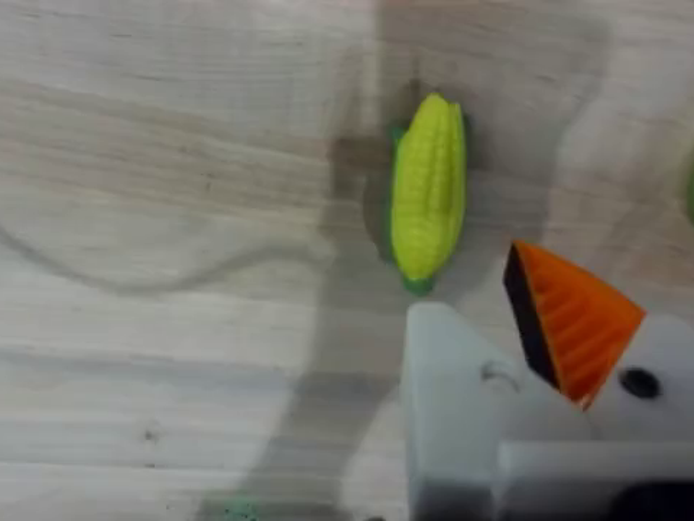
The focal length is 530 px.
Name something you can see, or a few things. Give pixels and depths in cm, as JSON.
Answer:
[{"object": "yellow vegetable", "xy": [428, 185], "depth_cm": 22.4}]

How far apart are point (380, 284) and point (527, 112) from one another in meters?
0.109

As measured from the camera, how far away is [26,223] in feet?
0.804

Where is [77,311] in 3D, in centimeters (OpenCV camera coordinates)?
(-12.9, 2.5, 26.3)

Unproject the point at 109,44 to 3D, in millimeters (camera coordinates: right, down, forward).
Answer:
(-95, -87, 219)

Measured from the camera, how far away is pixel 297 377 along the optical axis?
0.288 m

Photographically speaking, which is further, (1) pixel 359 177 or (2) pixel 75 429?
(2) pixel 75 429

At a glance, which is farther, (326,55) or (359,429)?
(359,429)

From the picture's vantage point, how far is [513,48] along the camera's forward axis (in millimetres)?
229

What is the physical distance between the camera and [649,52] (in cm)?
23.4

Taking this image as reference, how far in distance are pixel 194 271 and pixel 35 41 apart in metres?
0.112

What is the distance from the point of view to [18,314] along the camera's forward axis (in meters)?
0.261

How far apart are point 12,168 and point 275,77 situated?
119 millimetres

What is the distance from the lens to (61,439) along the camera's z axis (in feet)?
0.949

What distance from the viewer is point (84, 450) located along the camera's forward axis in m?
0.293

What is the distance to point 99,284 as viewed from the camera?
25.8 centimetres

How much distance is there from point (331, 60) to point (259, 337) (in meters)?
0.141

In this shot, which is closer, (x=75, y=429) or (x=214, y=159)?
(x=214, y=159)
